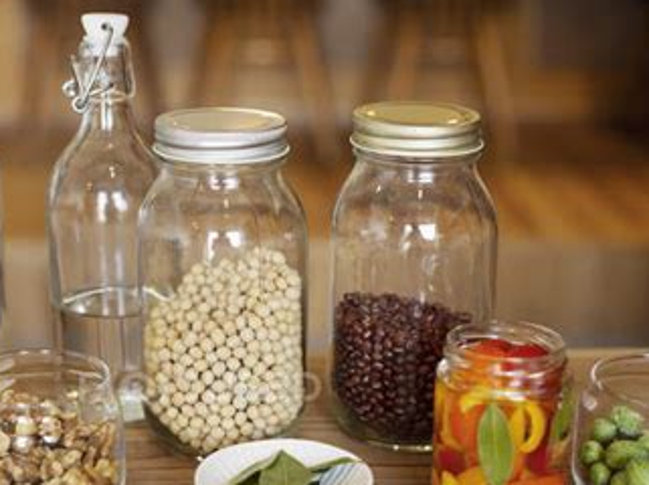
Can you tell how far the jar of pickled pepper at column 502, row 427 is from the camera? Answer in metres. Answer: 1.193 metres
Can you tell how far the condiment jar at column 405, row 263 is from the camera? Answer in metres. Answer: 1.342 metres
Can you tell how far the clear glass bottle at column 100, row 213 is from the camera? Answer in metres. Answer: 1.434 metres
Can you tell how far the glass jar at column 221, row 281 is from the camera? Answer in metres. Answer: 1.308 metres
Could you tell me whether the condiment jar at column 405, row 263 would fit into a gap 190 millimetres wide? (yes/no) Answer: Yes
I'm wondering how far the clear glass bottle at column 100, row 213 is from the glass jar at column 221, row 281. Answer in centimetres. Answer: 15.4 centimetres
